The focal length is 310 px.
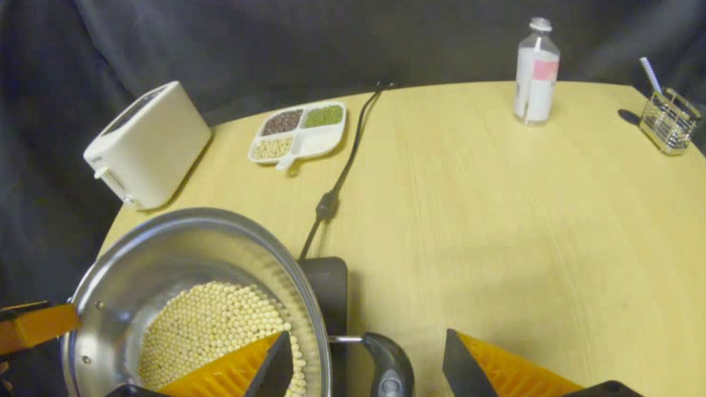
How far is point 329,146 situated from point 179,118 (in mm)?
283

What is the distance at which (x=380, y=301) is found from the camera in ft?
0.900

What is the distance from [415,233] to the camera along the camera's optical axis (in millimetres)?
323

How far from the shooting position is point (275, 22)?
1.478ft

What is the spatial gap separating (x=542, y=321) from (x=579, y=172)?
0.243 metres

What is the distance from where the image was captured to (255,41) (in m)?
0.482

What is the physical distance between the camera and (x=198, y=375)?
3.53 inches

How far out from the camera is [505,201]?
326mm

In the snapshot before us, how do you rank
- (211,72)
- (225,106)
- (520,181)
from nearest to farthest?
(520,181)
(211,72)
(225,106)

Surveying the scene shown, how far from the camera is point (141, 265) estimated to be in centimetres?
22.4

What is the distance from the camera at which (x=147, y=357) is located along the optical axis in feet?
0.655

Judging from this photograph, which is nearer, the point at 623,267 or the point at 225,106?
the point at 623,267

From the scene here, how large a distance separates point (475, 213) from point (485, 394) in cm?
26.6

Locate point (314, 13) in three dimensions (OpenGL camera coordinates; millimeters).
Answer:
(-71, 367, -439)

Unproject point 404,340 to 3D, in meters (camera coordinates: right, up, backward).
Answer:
(0.044, -0.142, -0.240)

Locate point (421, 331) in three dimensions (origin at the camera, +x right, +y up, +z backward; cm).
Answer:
(6.1, -13.4, -24.3)

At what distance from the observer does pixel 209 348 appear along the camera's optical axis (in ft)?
0.662

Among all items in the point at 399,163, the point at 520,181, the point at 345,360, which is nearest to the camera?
the point at 345,360

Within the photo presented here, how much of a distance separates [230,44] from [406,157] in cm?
41.8

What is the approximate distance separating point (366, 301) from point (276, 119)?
412 millimetres

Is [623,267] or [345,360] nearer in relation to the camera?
[345,360]

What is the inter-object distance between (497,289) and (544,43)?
0.375 meters

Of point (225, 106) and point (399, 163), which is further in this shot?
point (225, 106)
